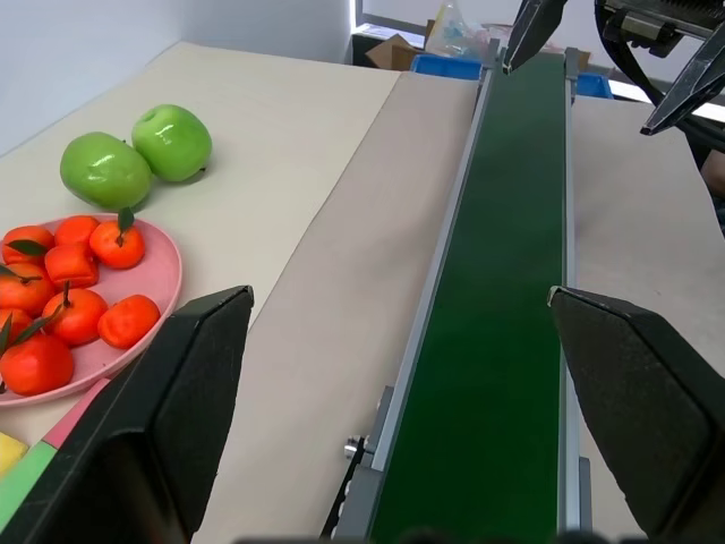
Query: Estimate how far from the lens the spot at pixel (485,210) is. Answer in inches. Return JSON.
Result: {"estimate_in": 13.3}
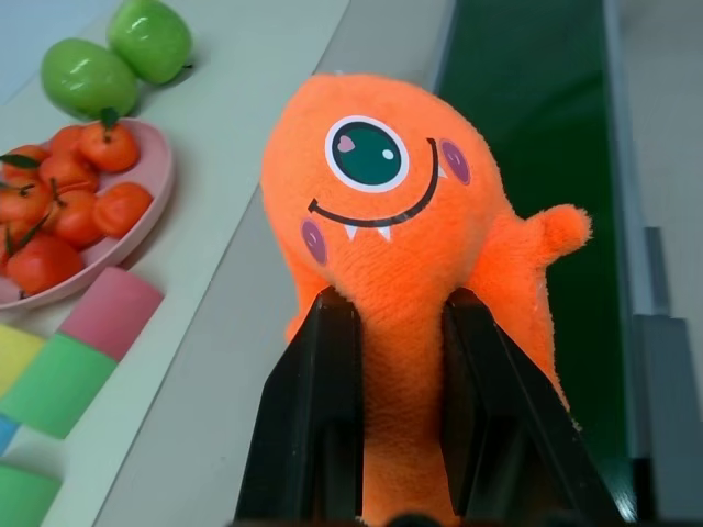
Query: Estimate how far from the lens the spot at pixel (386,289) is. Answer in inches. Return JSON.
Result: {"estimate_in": 3.2}
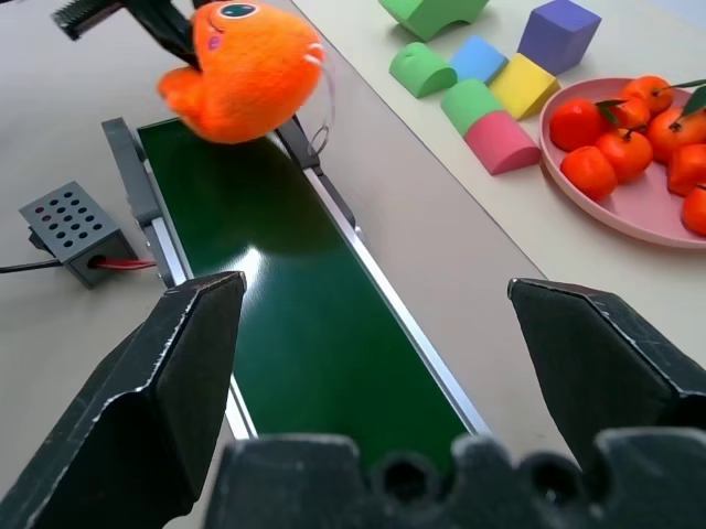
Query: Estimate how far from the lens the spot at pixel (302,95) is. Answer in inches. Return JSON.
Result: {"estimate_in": 8.3}
